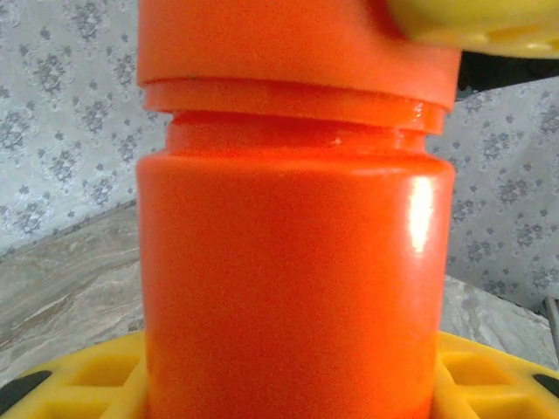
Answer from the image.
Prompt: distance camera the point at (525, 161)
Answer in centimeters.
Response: approximately 56.5 centimeters

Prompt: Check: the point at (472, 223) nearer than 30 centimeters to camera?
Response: no

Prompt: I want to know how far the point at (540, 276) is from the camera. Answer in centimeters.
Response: approximately 61.7 centimeters

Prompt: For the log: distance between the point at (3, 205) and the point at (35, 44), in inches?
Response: approximately 8.2 inches

